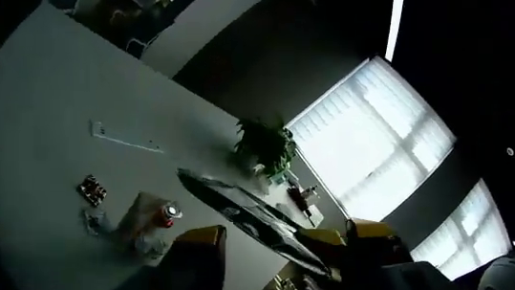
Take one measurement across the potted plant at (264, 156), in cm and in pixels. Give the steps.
True size: about 30.7 cm
Edge pixels: (264, 174), (266, 124)
Apparent size = sqrt((266 - 264)^2 + (174 - 124)^2) = 50 px
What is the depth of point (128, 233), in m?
0.27
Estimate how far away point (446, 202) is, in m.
1.80
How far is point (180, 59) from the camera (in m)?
2.66
